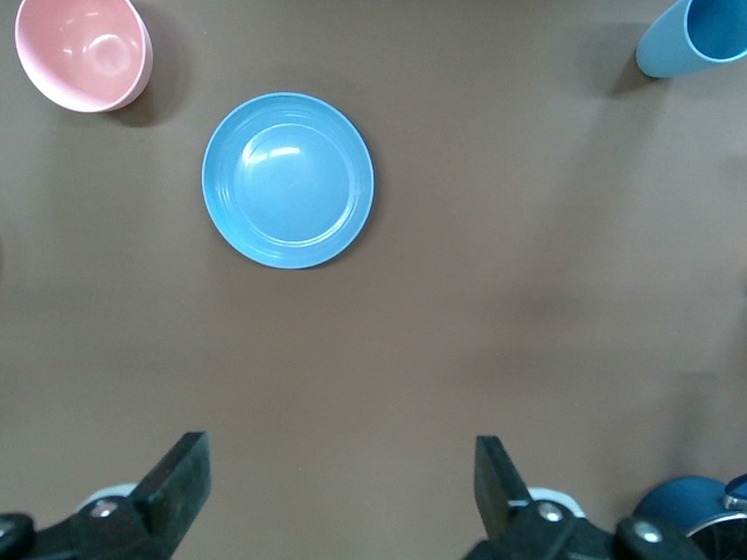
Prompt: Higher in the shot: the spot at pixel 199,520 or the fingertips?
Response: The fingertips

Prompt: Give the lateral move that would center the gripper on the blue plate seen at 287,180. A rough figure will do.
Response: Left by 9 cm

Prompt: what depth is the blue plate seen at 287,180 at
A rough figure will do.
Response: 54 cm

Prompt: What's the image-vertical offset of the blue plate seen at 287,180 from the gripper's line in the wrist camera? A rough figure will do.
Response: Up by 14 cm

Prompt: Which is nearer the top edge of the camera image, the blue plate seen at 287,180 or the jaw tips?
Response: The blue plate seen at 287,180

